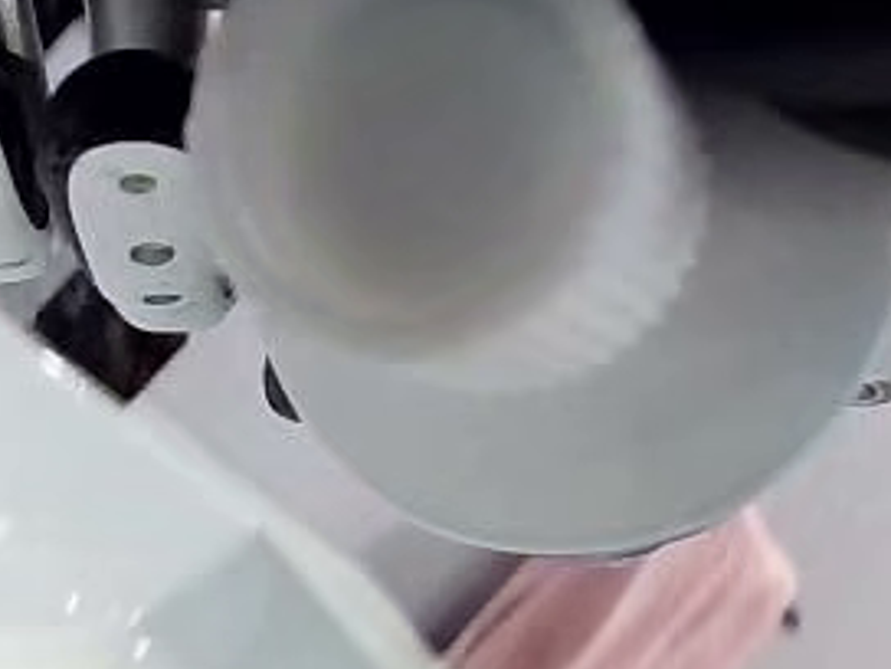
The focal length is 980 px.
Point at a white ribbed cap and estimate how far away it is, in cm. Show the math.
Location: (443, 139)
Edge pixels: (226, 265), (643, 44)
Size in pixels = sqrt((643 - 226)^2 + (265 - 44)^2) = 472 px
True size: about 3.2 cm
Depth = focal length * true size / size in pixels = 980 * 3.2 / 472 = 6.6 cm
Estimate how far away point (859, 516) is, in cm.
73.2
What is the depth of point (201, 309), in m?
0.11
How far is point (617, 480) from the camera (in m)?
0.08
